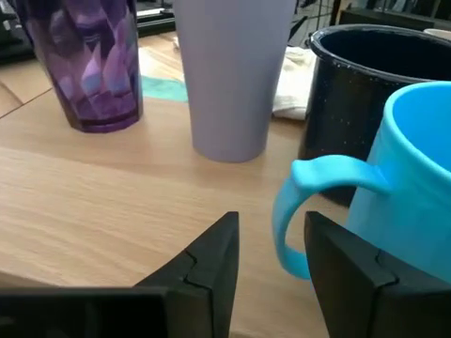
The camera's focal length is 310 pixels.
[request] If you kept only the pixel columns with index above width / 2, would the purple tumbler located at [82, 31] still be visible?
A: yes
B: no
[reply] B
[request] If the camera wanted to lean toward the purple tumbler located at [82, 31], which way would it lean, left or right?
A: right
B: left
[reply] B
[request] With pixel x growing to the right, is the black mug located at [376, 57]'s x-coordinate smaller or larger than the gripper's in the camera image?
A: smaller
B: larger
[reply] B
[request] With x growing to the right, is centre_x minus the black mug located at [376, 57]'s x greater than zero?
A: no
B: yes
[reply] A
